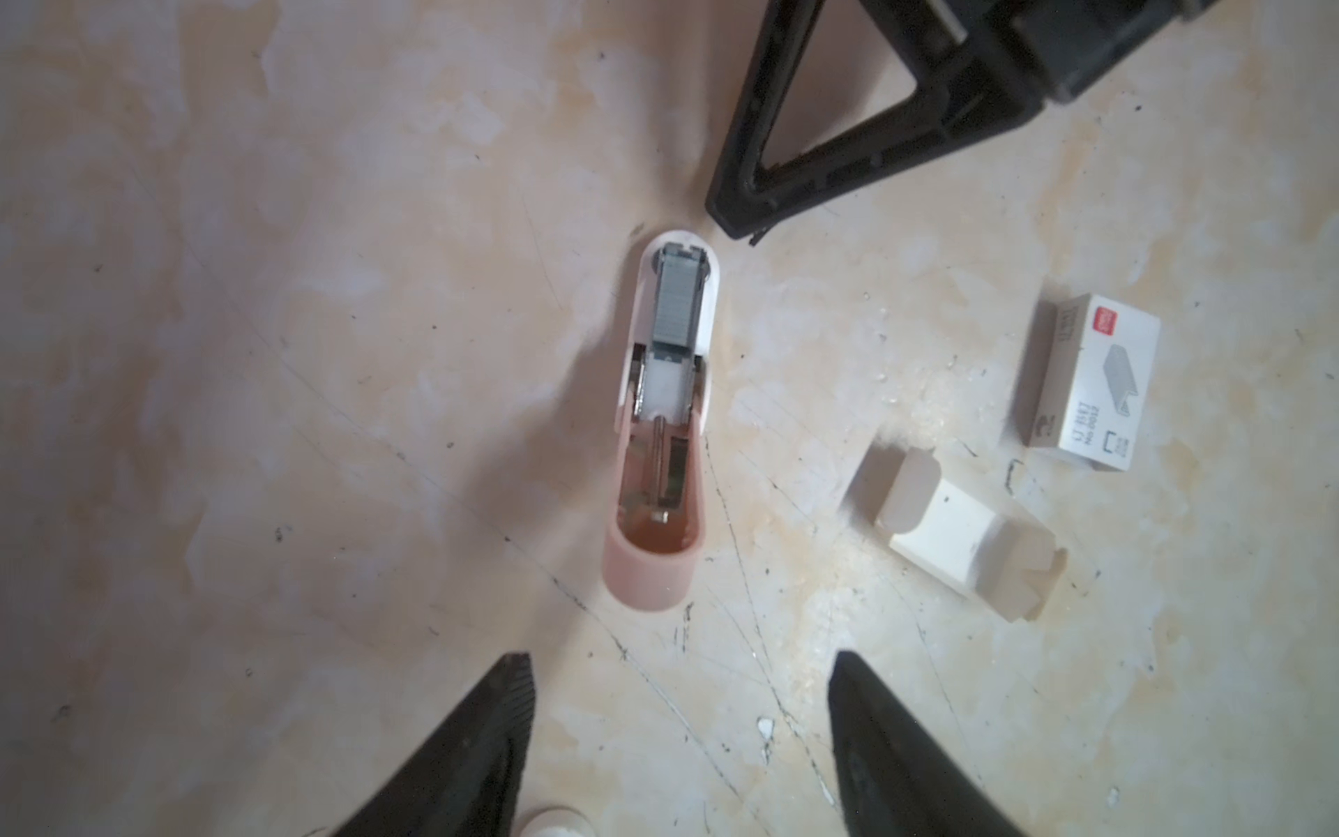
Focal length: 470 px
longest side of the white staple box - 5.6 cm
distance the staples near x=681, y=303 to the white staple box near x=1087, y=384 - 14.7 cm
